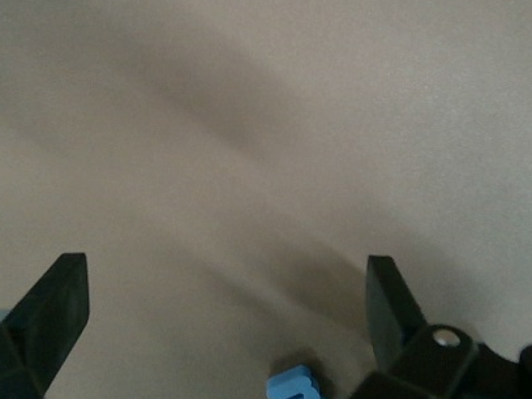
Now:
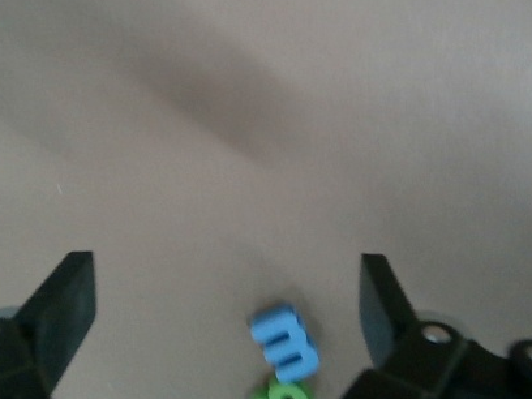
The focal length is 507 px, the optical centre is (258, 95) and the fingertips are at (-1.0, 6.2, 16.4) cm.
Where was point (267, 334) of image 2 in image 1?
[282, 394]
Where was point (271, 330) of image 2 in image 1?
[286, 390]
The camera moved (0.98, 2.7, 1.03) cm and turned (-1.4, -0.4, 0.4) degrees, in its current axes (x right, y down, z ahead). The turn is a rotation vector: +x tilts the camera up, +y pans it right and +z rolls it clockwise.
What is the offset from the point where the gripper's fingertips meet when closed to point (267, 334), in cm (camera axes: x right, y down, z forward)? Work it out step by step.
Same point in image 1: (282, 394)
Lens distortion: small
Without the rotation = (282, 394) rotated by (1.4, 0.4, -0.4) degrees = (287, 377)
Disparity in y = 377 - 334 = 43 px
Pixels from centre = 377 - 95 = 282 px
Depth = (focal length * move down - pixels from centre * move ahead) / disparity = (507 * 2.7 - 282 * 1.03) / 43 = (1368.9 - 290.46) / 43 = 1078.44 / 43 = 25.1 cm
Right of the camera = (x - centre x) * depth / focal length = (267 - 258) * 25.1 / 507 = 0.4 cm
Down from the camera = (y - centre y) * depth / focal length = (334 - 95) * 25.1 / 507 = 11.8 cm
Offset = (right, down, depth) - fingertips = (0.4, 11.8, 25.1) - (-1.0, 6.2, 16.4) = (1.4, 5.6, 8.7) cm
Between the fingers? no
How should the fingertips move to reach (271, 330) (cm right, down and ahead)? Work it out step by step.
Same point in image 1: (286, 390)
Lens distortion: small
Without the rotation = (286, 390) rotated by (1.4, 0.4, -0.4) degrees = (291, 374)
Disparity in y = 374 - 330 = 44 px
Pixels from centre = 374 - 95 = 279 px
Depth = (focal length * move down - pixels from centre * move ahead) / disparity = (507 * 2.7 - 279 * 1.03) / 44 = (1368.9 - 287.37) / 44 = 1081.53 / 44 = 24.6 cm
Right of the camera = (x - centre x) * depth / focal length = (271 - 258) * 24.6 / 507 = 0.6 cm
Down from the camera = (y - centre y) * depth / focal length = (330 - 95) * 24.6 / 507 = 11.4 cm
Offset = (right, down, depth) - fingertips = (0.6, 11.4, 24.6) - (-1.0, 6.2, 16.4) = (1.6, 5.2, 8.2) cm
Between the fingers? no
